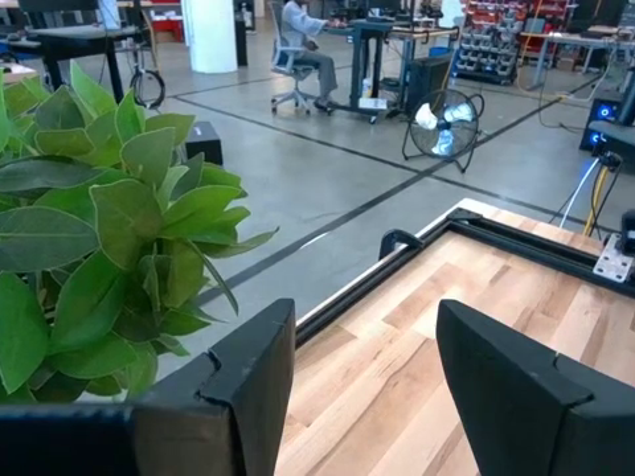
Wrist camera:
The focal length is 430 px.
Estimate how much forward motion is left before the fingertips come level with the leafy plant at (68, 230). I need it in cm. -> About 3.6 cm, forward only.
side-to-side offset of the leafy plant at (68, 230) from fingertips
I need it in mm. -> 95 mm to the left, roughly.
